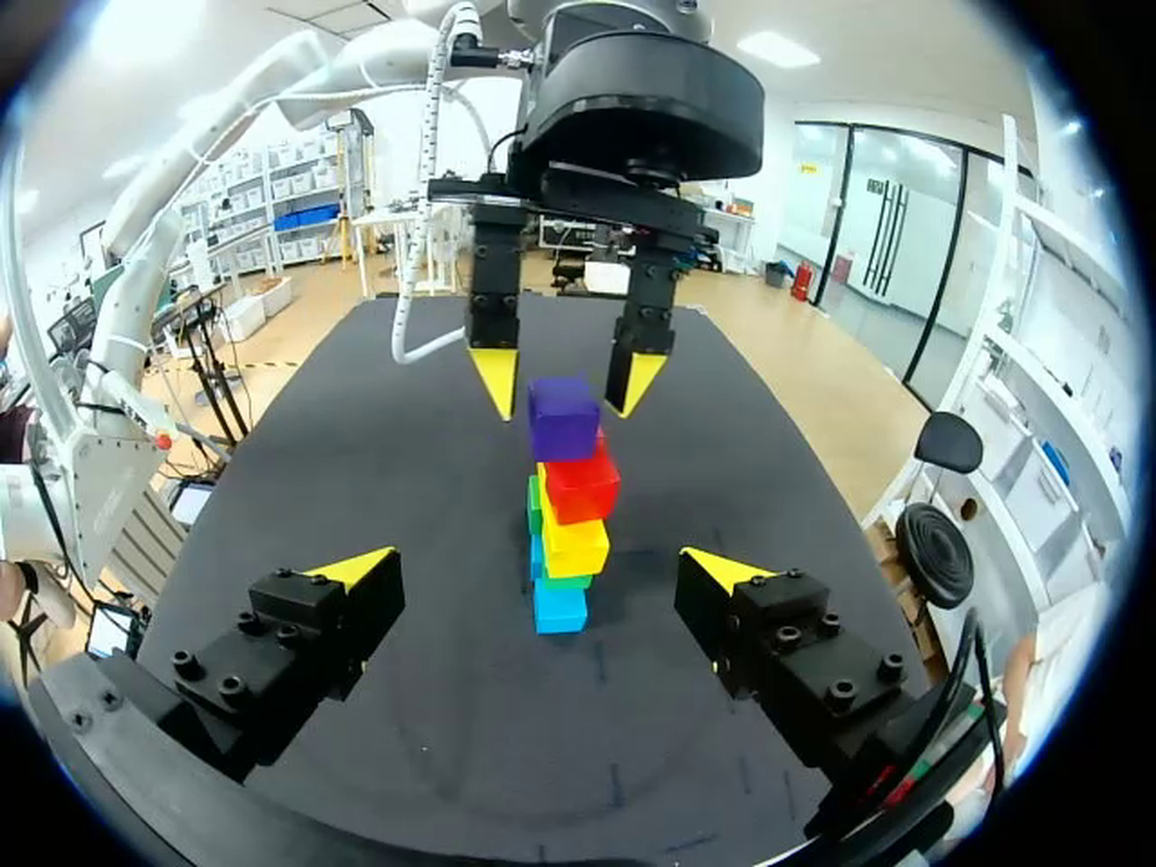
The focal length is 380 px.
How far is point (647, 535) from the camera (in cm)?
29.6
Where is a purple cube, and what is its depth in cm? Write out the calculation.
Pixel: (564, 407)
Edge pixels: (564, 378), (564, 459)
Apparent size = 459 - 378 = 81 px
True size ~ 4.1 cm
Depth = focal length * true size / apparent size = 380 * 4.1 / 81 = 19.2 cm
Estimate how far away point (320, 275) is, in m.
3.228
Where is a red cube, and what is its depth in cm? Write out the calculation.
Pixel: (580, 486)
Edge pixels: (548, 496), (615, 469)
Apparent size = sqrt((615 - 548)**2 + (496 - 469)**2) = 72 px
True size ~ 3.7 cm
Depth = focal length * true size / apparent size = 380 * 3.7 / 72 = 19.5 cm
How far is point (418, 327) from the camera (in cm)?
56.3
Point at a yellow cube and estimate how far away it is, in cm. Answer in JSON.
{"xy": [575, 546], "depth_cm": 19.2}
